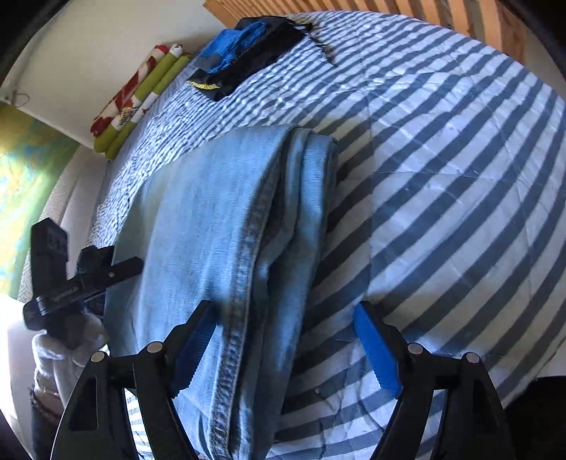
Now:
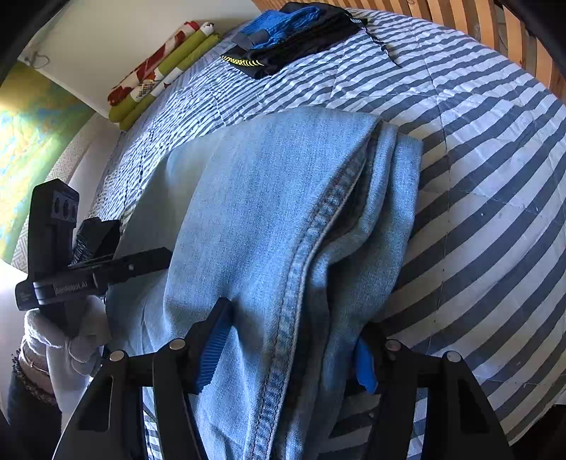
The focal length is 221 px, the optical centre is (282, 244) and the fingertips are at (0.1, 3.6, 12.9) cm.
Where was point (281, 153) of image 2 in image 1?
[216, 171]
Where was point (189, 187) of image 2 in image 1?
[156, 209]
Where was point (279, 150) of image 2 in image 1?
[215, 169]
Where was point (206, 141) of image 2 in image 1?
[168, 171]
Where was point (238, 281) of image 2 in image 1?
[197, 282]
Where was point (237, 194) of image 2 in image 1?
[186, 209]
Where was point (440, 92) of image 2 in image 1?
[370, 83]
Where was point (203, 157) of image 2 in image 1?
[165, 183]
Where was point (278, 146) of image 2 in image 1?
[214, 166]
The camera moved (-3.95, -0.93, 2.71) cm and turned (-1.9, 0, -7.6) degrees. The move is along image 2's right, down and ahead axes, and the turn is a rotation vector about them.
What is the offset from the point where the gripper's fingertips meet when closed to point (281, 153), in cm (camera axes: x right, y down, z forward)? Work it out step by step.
In image 1: (216, 171)
Lens distortion: too large to triangulate
Depth by eye ≈ 11.4 cm
Right of the camera ≈ -0.1 cm
Down from the camera ≈ -5.0 cm
Offset = (right, down, depth) − fingertips = (-0.1, -5.0, 11.4) − (0.1, 3.6, 12.9) = (-0.2, -8.6, -1.5) cm
Is that point where the fingertips would close? no
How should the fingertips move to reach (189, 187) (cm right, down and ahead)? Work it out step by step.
In image 1: (156, 209)
Lens distortion: too large to triangulate
Depth by eye ≈ 17.7 cm
Right of the camera ≈ -8.2 cm
Down from the camera ≈ -5.0 cm
Offset = (right, down, depth) − fingertips = (-8.2, -5.0, 17.7) − (0.1, 3.6, 12.9) = (-8.3, -8.6, 4.8) cm
Is that point where the fingertips would close? no
